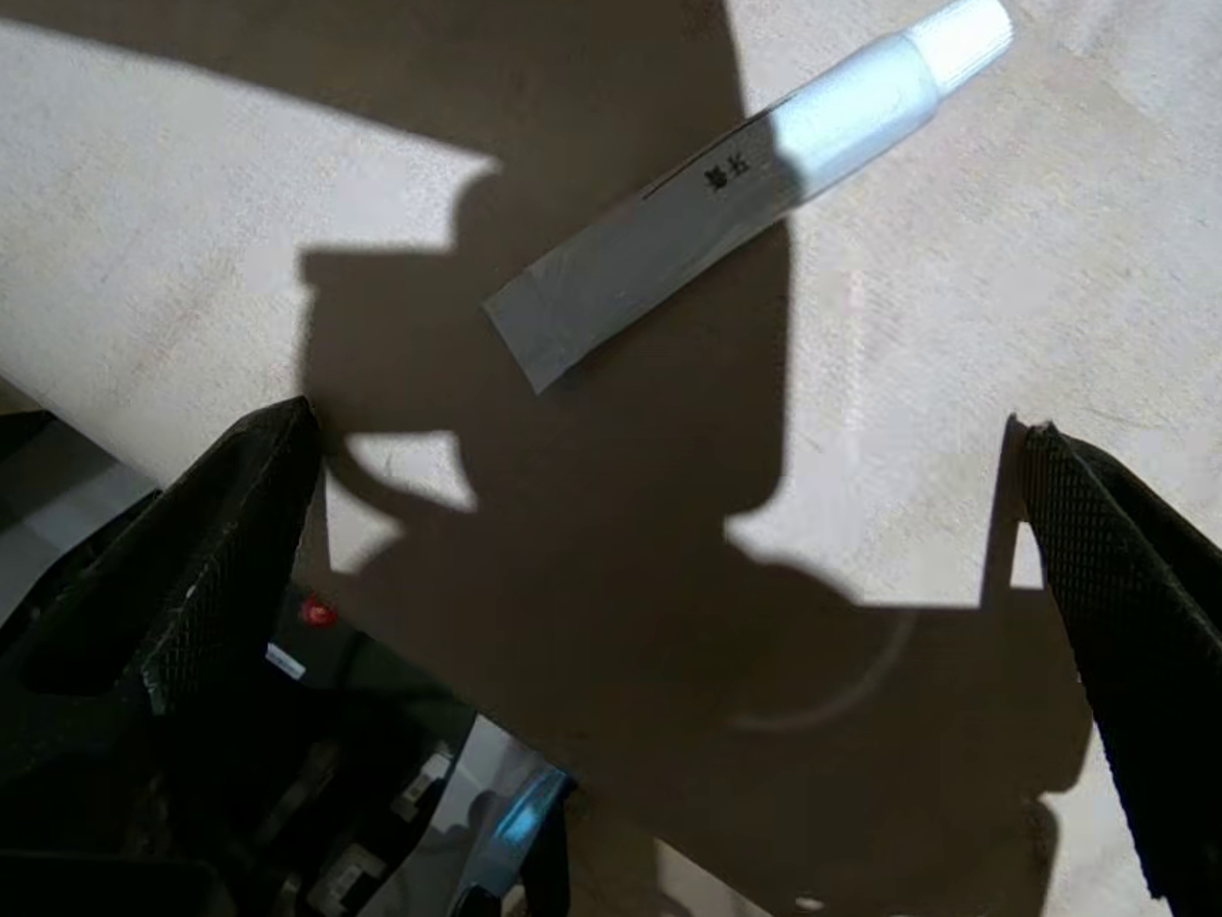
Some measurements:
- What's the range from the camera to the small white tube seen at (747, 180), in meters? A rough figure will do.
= 0.12
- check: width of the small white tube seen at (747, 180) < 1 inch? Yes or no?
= Yes.
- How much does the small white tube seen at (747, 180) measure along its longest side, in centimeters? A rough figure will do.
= 8
